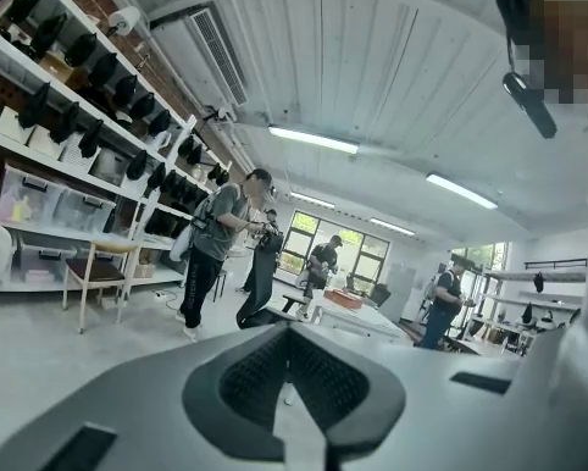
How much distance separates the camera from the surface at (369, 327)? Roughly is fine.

1.1 m

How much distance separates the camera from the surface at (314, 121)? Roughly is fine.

2.4 m

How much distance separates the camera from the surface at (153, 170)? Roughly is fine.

1.4 m

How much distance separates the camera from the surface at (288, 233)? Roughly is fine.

5.3 m

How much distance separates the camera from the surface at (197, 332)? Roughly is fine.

1.4 m

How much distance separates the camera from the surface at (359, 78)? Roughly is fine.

1.5 m

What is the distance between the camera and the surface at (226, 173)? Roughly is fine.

2.5 m

